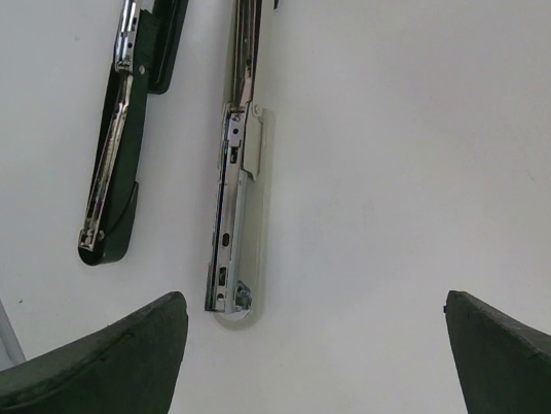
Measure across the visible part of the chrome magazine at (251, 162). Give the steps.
True size ≈ 3.8 cm
Endpoints: (218, 161), (272, 164)
Size in pixels = √((272 - 218)² + (164 - 161)²) = 54 px
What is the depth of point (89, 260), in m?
0.316
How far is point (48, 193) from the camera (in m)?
0.362
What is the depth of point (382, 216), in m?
0.287
